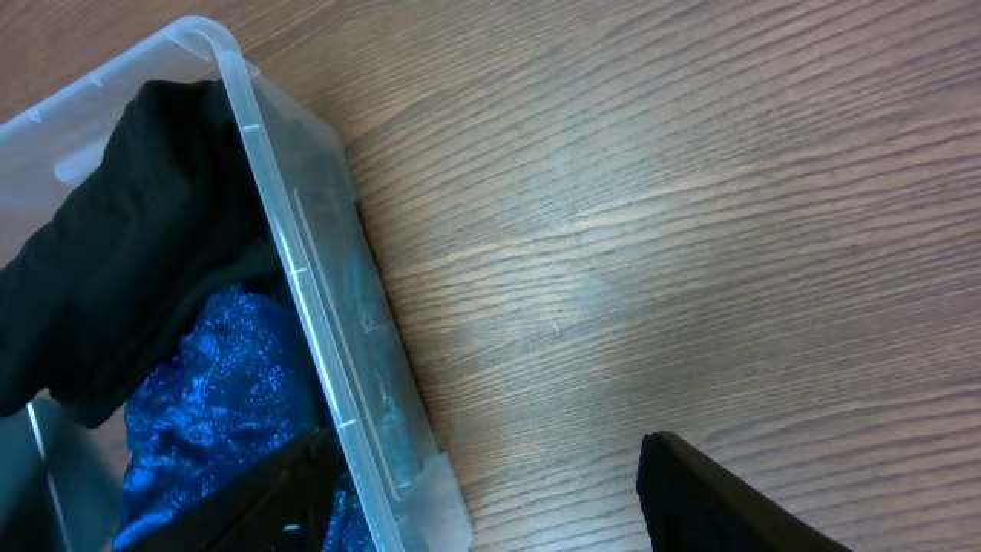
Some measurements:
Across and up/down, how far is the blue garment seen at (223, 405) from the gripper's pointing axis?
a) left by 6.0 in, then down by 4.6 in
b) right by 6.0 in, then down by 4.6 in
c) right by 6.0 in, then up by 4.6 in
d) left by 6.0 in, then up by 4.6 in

a)

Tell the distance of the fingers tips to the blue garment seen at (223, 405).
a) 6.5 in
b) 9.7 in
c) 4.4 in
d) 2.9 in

b)

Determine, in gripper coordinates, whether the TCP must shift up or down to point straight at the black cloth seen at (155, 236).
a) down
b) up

a)

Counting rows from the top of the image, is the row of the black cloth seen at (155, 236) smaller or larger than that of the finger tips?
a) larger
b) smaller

b)

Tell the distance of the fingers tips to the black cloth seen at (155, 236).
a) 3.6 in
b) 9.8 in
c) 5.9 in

b)

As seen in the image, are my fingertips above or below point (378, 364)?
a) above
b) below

b)

